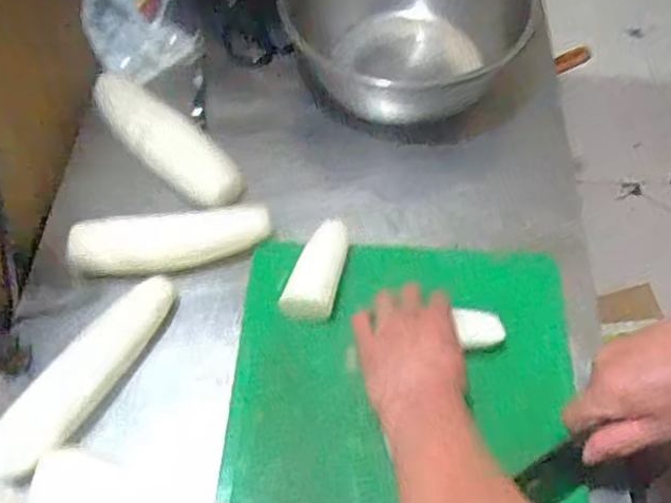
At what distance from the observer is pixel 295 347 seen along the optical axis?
62.6 centimetres

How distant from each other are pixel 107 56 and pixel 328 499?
61.6 centimetres

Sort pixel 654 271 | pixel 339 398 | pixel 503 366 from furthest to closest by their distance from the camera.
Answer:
pixel 654 271 → pixel 503 366 → pixel 339 398

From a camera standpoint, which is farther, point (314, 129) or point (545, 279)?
point (314, 129)

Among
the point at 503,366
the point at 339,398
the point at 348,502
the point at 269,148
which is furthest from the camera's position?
the point at 269,148

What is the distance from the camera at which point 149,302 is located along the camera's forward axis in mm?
658

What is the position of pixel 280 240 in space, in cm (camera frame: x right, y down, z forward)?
(-6.1, -1.2, 69.5)

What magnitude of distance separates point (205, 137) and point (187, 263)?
179mm

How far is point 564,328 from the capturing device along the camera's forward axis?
67.3 cm

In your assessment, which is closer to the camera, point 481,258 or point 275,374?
point 275,374

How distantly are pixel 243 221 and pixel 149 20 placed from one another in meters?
0.395

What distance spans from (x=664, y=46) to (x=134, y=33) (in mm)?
1899

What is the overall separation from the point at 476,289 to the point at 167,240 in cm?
33.4

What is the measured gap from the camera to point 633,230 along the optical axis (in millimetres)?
1558

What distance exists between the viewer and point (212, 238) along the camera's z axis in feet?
2.216

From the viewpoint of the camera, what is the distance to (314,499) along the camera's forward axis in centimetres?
54.9

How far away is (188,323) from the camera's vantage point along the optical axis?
2.193 feet

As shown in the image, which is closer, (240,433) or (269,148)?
(240,433)

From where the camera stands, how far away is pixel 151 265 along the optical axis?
2.182ft

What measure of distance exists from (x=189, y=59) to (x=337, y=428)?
1.761ft

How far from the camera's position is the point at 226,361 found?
0.667 metres

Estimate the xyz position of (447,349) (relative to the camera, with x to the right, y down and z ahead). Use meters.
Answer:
(0.090, 0.079, 0.507)

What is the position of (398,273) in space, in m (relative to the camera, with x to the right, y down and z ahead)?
(0.066, 0.023, 0.666)
